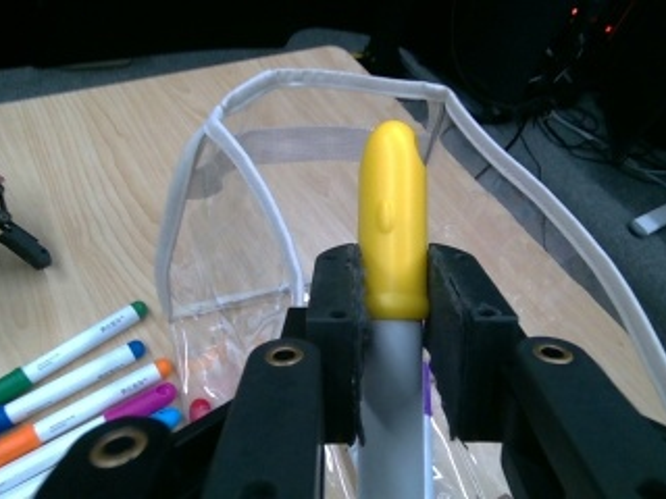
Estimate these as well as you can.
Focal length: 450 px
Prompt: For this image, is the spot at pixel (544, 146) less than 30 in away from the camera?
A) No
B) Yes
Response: A) No

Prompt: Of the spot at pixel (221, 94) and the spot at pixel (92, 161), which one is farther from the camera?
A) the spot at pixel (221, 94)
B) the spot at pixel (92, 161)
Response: A) the spot at pixel (221, 94)

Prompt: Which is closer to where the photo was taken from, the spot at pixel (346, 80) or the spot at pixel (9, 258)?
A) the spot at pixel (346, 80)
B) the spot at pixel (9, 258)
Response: A) the spot at pixel (346, 80)

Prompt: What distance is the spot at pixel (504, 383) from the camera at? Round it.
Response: 3 in.

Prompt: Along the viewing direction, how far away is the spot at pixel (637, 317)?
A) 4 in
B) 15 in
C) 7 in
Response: C) 7 in

